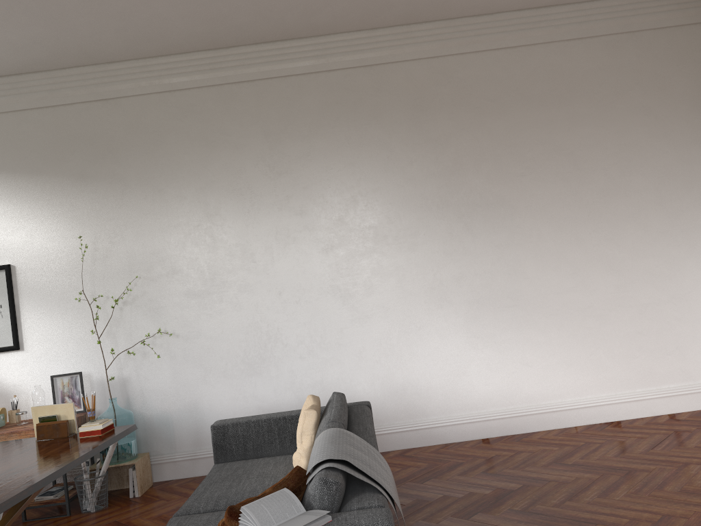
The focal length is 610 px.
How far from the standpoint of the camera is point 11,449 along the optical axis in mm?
4088

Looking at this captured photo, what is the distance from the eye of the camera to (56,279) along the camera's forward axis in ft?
18.9

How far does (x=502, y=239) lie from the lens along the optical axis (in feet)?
18.9

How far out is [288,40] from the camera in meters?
5.82

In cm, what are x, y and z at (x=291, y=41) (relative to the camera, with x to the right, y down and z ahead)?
(-57, -225, 581)

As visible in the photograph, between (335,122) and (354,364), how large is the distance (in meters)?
2.31

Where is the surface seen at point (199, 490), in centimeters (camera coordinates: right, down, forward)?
(-97, 137, 390)

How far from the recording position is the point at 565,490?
13.4 ft

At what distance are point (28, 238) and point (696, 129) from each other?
21.2 feet

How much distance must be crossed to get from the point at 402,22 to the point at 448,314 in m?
2.80

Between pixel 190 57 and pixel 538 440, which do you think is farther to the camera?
pixel 190 57

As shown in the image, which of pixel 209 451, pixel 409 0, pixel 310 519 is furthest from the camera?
pixel 209 451

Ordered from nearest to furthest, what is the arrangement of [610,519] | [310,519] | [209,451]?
[310,519], [610,519], [209,451]

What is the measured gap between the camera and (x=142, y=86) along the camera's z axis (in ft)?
19.0

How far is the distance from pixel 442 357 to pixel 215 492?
2686 millimetres

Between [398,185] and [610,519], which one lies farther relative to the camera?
[398,185]

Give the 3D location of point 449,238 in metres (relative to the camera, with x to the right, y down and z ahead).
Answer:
(0.94, -0.36, 5.78)

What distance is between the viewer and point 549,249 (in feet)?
18.9

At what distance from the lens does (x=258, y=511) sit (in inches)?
89.4

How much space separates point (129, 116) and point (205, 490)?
3.70 m

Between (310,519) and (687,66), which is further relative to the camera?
(687,66)

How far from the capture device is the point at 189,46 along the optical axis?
5.70 m

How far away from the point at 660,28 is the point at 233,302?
16.0ft
